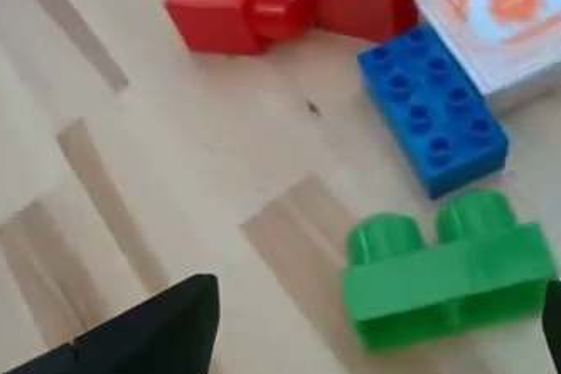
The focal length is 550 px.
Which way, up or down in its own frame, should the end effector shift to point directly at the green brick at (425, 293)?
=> Down.
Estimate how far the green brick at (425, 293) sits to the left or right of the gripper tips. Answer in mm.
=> 18 mm right.
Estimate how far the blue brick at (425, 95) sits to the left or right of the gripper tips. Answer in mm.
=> 25 mm right.
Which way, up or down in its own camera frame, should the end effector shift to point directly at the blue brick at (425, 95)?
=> Up.
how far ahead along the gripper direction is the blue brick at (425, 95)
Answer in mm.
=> 115 mm.
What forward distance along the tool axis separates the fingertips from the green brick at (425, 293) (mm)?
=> 49 mm.
